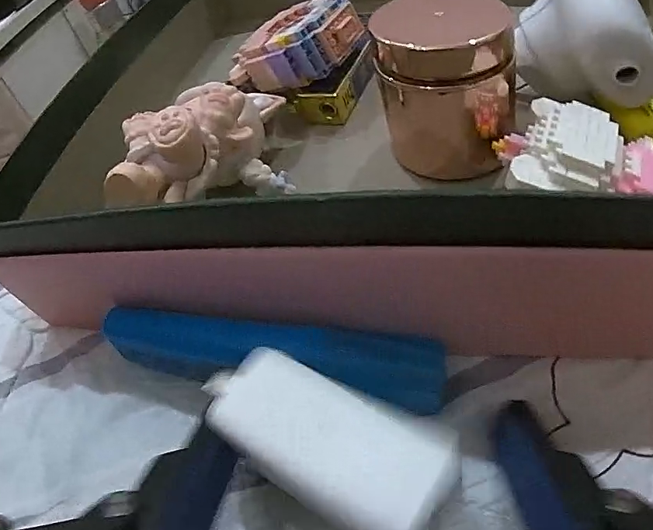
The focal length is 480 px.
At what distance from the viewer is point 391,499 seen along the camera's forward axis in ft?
0.267

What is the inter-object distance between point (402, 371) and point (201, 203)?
0.060m

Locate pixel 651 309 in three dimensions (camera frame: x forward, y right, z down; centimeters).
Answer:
(9.1, 7.4, 0.9)

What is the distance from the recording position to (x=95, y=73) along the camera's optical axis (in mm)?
196

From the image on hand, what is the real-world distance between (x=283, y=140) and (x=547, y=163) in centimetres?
11.3

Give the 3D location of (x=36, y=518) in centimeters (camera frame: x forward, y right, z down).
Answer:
(12.3, -10.0, 8.3)

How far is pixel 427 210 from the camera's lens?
0.087 meters

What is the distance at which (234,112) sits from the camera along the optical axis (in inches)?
5.78

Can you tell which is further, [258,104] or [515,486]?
[258,104]

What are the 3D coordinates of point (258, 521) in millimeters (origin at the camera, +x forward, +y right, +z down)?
(112, -19, 67)

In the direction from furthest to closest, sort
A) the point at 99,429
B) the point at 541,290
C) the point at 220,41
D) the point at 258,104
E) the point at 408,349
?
1. the point at 220,41
2. the point at 258,104
3. the point at 99,429
4. the point at 408,349
5. the point at 541,290

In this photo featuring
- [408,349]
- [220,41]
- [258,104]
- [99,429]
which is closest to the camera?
[408,349]

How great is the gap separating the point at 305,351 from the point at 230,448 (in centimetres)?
3.1

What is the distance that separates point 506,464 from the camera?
9.6cm

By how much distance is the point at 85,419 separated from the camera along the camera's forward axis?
14.3cm

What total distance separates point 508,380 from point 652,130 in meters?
0.108

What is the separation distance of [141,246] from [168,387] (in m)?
0.052

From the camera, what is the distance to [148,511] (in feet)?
0.241

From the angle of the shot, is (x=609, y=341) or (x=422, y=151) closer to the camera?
(x=609, y=341)

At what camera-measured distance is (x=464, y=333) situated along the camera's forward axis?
0.115 metres

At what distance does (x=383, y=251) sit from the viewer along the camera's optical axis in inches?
3.77

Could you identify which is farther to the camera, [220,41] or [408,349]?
[220,41]

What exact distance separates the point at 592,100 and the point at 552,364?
99 millimetres
